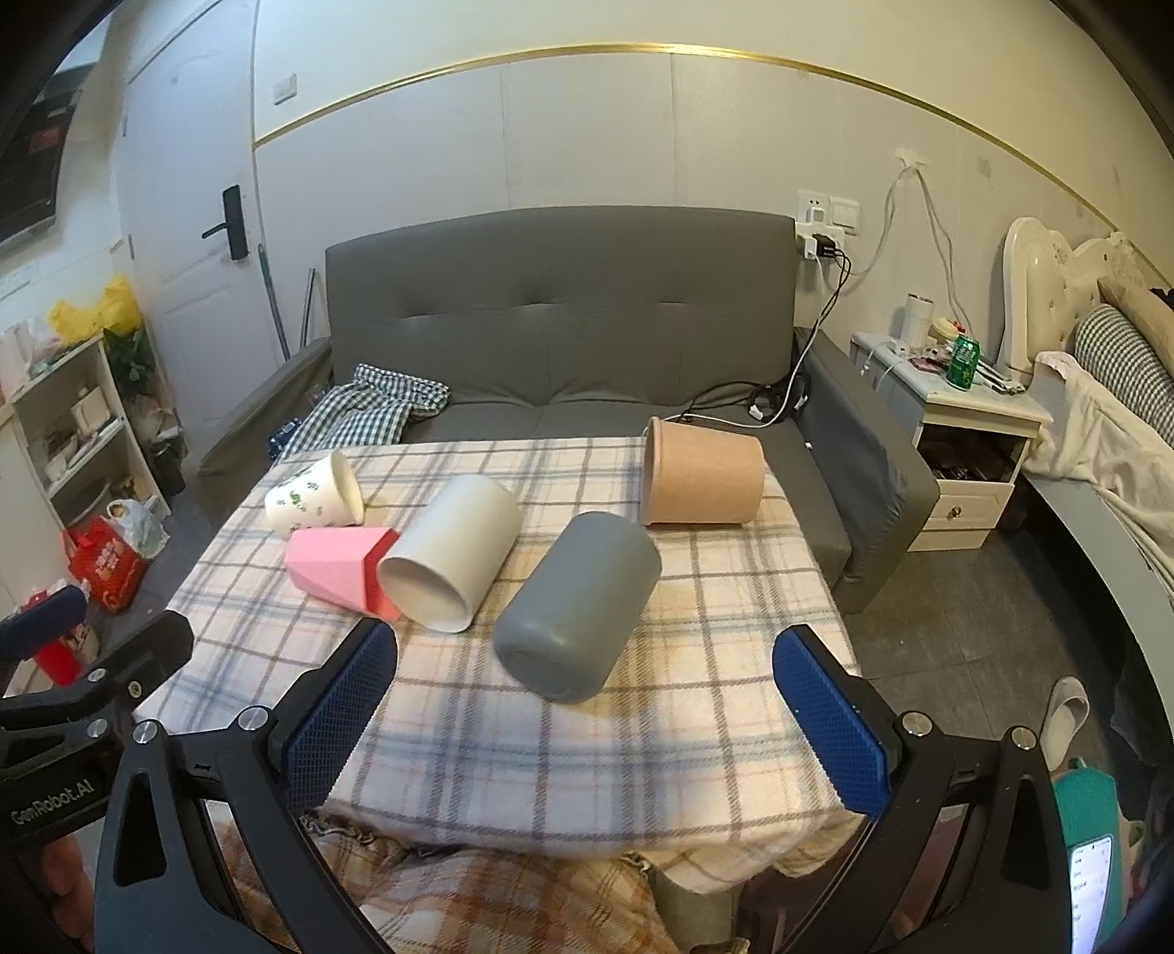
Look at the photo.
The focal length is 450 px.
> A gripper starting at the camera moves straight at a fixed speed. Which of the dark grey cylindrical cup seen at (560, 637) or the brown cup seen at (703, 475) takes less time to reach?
the dark grey cylindrical cup
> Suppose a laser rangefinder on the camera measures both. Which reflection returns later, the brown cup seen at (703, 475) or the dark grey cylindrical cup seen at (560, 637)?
the brown cup
